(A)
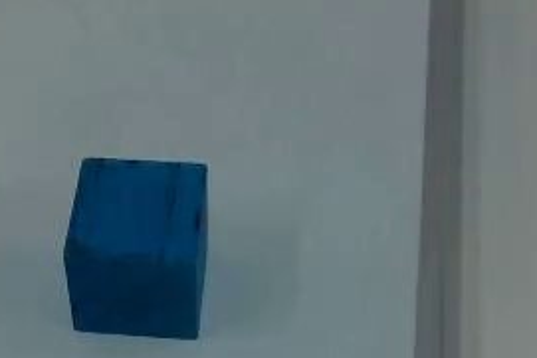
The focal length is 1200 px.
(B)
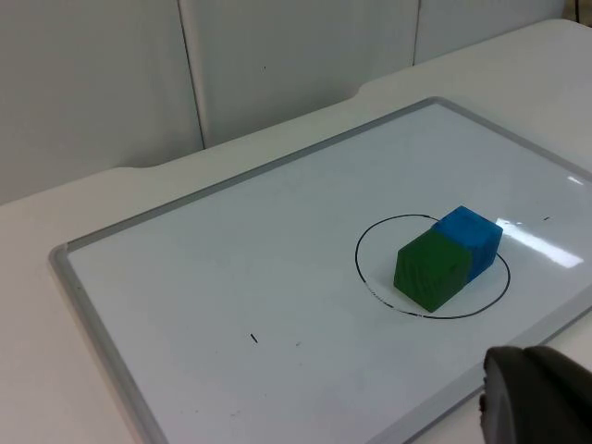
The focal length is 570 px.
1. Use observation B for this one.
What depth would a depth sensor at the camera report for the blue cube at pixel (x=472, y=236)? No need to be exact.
21in.
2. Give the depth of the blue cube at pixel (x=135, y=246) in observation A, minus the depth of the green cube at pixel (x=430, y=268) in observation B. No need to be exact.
-3in.
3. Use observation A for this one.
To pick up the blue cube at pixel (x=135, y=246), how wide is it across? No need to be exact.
2in.
